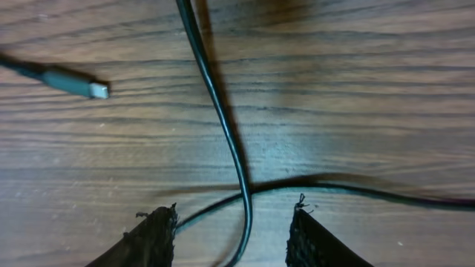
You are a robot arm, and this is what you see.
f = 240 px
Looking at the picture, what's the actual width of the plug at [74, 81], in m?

~0.010 meters

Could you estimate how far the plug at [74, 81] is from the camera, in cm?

~11.7 centimeters

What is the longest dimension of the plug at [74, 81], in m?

~0.032 meters

